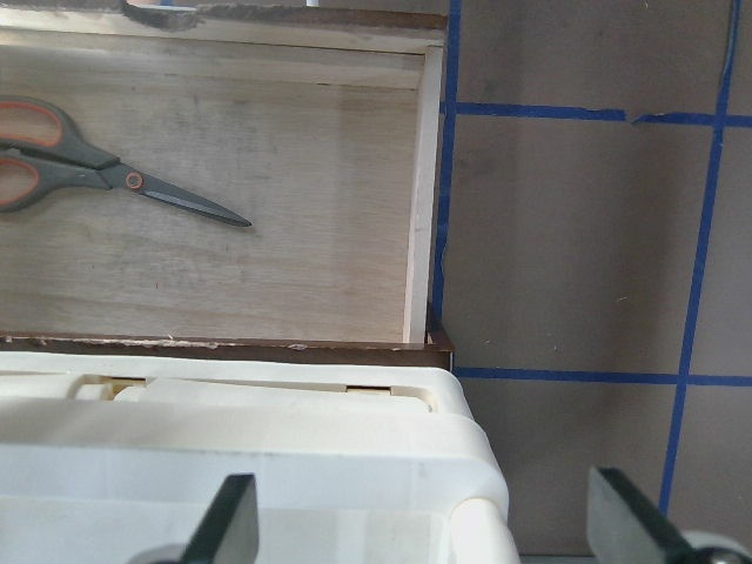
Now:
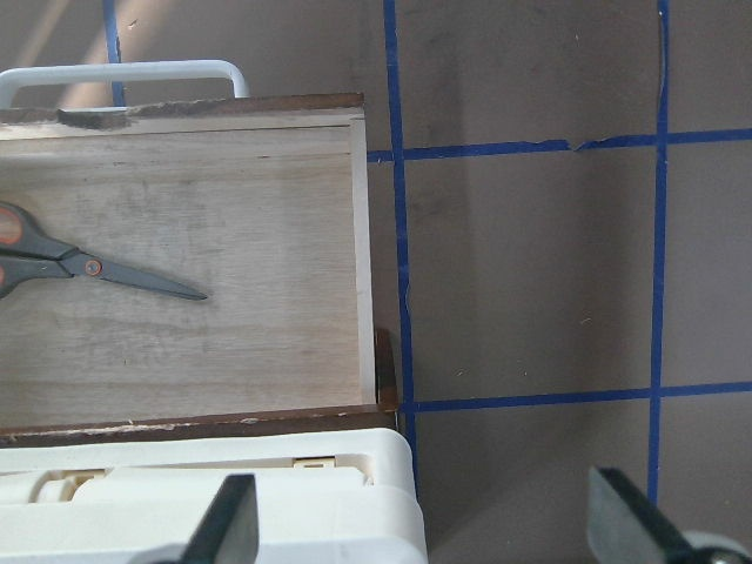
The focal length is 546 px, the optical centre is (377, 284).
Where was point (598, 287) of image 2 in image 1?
[638, 266]
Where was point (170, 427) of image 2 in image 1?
[214, 345]
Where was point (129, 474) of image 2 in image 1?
[173, 384]
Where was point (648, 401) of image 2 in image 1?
[674, 387]
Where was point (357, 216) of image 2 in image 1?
[422, 151]
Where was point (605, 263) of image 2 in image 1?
[648, 242]
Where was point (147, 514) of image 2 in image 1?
[202, 419]
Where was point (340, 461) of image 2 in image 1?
[397, 391]
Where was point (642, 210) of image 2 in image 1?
[691, 192]
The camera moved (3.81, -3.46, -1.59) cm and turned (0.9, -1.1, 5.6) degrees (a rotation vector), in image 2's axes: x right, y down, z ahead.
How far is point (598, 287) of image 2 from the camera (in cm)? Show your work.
In image 1: (638, 266)
Lens distortion: small
Without the rotation = (638, 266) rotated by (-0.9, 1.1, -5.6) degrees = (648, 248)
Disparity in x = 648 - 598 = 50 px
Pixels from centre = 648 - 377 = 271 px
Depth = (focal length × move right - pixels from centre × move ahead) / disparity = (546 × 3.81 - 271 × (-1.59)) / 50 = (2080.26 - (-430.89)) / 50 = 2511.15 / 50 = 50.2 cm
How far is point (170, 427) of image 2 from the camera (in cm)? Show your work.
In image 1: (214, 345)
Lens distortion: small
Without the rotation = (214, 345) rotated by (-0.9, 1.1, -5.6) degrees = (232, 368)
Disparity in x = 232 - 170 = 62 px
Pixels from centre = 232 - 377 = -145 px
Depth = (focal length × move right - pixels from centre × move ahead) / disparity = (546 × 3.81 - (-145) × (-1.59)) / 62 = (2080.26 - 230.55) / 62 = 1849.71 / 62 = 29.8 cm
